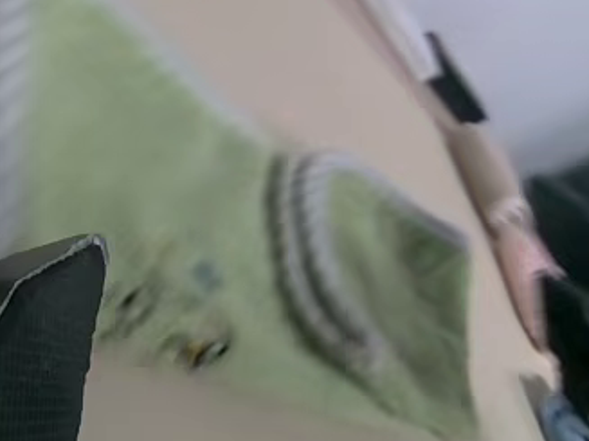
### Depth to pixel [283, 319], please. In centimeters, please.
It's about 25.7 centimeters away.

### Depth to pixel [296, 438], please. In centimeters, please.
It's about 23.2 centimeters away.

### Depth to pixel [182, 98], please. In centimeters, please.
It's about 25.9 centimeters away.

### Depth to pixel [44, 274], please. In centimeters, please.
It's about 8.1 centimeters away.

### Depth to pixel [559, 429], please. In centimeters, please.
It's about 56.4 centimeters away.

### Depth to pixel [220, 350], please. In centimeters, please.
It's about 21.2 centimeters away.

